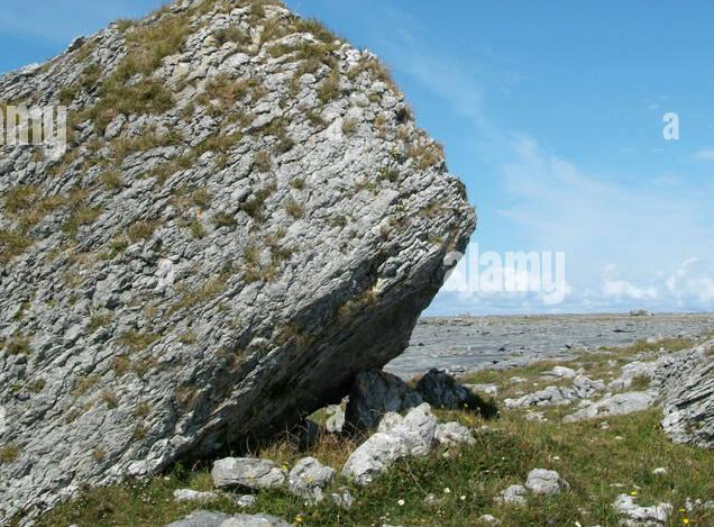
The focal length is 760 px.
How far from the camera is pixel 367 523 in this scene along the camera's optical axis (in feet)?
47.6

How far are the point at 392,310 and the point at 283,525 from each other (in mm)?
6464

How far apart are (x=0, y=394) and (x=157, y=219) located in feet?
16.1

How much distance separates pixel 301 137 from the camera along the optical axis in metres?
19.0

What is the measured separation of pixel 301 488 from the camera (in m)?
15.6

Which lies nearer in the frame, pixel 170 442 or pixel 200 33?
pixel 170 442

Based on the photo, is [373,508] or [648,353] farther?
[648,353]

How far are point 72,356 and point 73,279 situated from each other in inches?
71.1

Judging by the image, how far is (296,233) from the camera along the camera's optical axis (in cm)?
1792

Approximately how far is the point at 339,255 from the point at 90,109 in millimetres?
7380

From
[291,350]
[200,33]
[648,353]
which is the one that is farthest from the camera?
[648,353]

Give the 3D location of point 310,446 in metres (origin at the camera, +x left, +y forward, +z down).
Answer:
(1.08, 18.77, 4.50)

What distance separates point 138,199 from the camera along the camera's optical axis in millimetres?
18903

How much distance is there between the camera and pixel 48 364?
17616 millimetres

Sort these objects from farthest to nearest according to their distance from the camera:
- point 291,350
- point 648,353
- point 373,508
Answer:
point 648,353, point 291,350, point 373,508

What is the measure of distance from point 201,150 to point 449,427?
882 centimetres

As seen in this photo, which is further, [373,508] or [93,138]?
[93,138]

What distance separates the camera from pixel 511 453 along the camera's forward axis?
17.1 m

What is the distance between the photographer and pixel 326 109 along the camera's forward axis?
19360 mm

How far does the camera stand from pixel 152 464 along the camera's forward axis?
16.9m

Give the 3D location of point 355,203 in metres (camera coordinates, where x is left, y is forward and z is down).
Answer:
(-0.04, 18.09, -1.36)

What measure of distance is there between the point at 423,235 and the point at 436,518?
22.3 ft

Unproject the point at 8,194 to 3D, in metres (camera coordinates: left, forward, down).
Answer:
(7.85, 19.62, -1.50)
